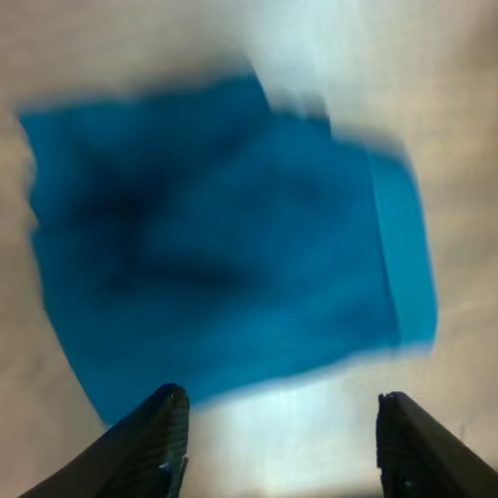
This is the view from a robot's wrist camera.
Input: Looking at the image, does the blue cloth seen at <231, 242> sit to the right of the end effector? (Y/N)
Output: N
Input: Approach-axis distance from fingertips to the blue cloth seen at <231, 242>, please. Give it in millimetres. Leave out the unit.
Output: 224
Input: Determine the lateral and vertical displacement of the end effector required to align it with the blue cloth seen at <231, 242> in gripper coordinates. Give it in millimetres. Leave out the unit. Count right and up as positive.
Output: -39, -66
